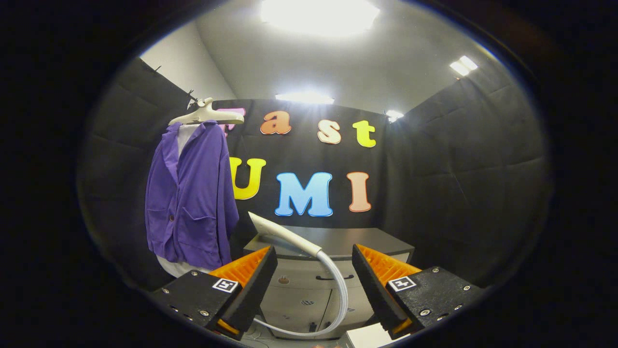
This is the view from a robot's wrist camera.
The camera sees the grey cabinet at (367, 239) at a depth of 514 mm.
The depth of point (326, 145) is 1061 mm.
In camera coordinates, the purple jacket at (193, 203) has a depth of 374 mm.
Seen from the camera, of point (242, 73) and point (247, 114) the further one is point (242, 73).
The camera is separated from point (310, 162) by 1015 mm.
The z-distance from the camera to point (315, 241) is 486 mm.
